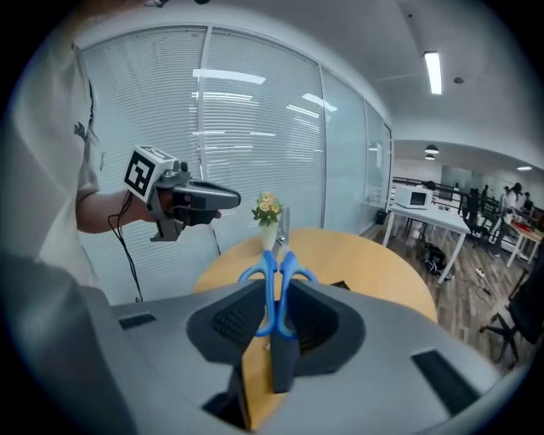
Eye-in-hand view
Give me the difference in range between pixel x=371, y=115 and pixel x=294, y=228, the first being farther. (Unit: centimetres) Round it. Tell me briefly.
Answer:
The extra depth of pixel x=371, y=115 over pixel x=294, y=228 is 58 centimetres.
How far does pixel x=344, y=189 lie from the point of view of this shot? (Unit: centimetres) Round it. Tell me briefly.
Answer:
The camera is separated from pixel x=344, y=189 by 147 centimetres.
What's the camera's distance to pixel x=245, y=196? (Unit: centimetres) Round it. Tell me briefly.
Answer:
From the lens, pixel x=245, y=196 is about 86 centimetres away.
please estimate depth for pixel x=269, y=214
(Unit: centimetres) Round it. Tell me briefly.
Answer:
Measured from the camera, pixel x=269, y=214 is 51 centimetres away.
